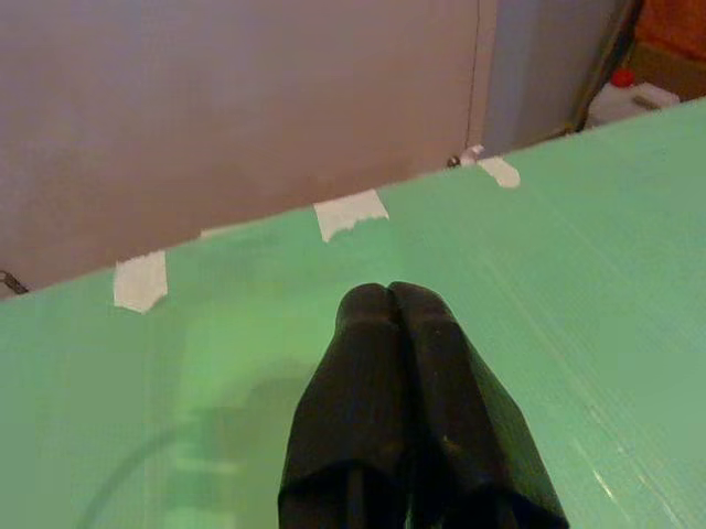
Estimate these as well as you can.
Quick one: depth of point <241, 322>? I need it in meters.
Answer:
It's 0.251 m away.
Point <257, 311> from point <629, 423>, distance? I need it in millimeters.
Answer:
187 mm or so.
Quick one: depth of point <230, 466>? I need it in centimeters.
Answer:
Looks like 20.1 cm.
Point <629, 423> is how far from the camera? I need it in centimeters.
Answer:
18.9 cm.
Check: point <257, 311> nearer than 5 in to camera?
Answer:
No
